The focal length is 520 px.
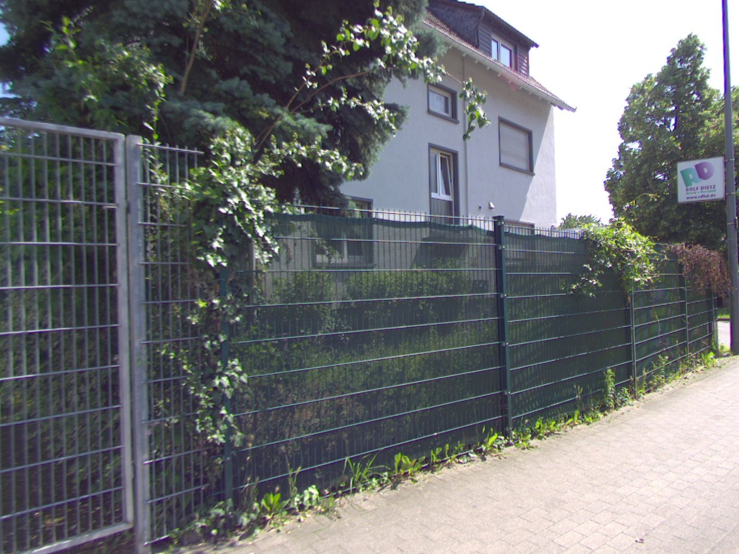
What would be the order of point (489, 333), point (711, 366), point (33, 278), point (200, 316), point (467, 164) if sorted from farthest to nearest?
1. point (467, 164)
2. point (711, 366)
3. point (489, 333)
4. point (200, 316)
5. point (33, 278)

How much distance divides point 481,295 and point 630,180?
2166 cm

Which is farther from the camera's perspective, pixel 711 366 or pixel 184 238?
pixel 711 366

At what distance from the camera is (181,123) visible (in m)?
3.46

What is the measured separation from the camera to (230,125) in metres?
3.45

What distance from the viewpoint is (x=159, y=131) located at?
3.79 meters

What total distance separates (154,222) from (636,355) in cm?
545

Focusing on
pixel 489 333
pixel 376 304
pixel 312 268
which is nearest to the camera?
pixel 312 268

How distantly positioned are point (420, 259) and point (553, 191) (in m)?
15.6

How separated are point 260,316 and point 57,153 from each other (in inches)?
51.9

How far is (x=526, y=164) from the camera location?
16.9 m

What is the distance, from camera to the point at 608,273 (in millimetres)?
5652

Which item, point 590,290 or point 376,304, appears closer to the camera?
point 376,304

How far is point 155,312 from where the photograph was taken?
9.08 feet

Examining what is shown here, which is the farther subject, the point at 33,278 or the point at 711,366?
the point at 711,366

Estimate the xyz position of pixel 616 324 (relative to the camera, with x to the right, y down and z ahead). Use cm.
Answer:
(280, 52, 574)

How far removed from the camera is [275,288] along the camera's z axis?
321 centimetres

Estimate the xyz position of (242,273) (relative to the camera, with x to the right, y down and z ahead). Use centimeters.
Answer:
(-75, -2, 311)

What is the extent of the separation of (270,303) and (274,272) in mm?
190

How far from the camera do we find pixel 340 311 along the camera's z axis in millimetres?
3457

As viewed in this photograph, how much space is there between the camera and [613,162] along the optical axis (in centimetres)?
2533

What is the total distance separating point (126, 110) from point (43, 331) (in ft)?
5.64

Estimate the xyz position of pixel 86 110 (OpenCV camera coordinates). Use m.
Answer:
(-2.02, -1.14, 3.76)
